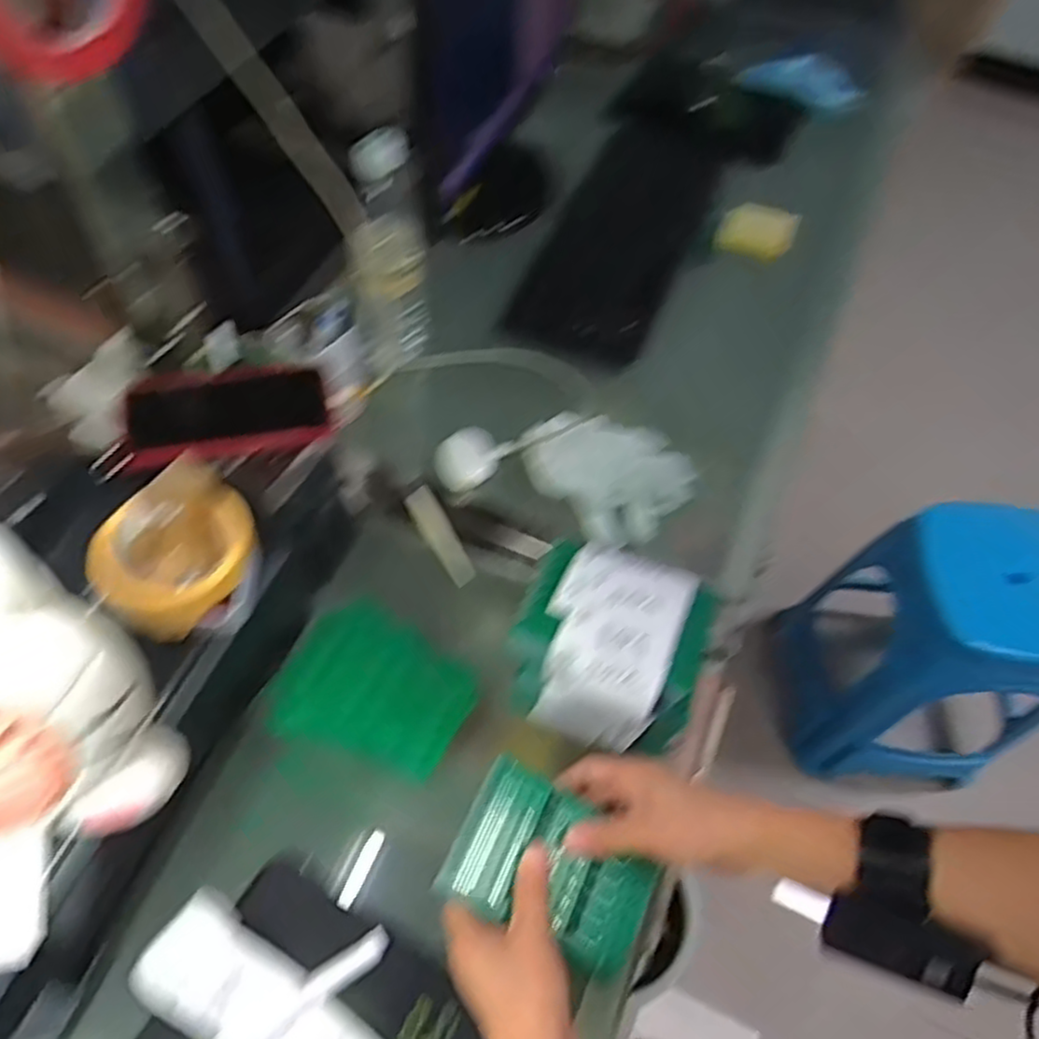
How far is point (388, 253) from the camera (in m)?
0.71
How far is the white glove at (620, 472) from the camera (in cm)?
73.3
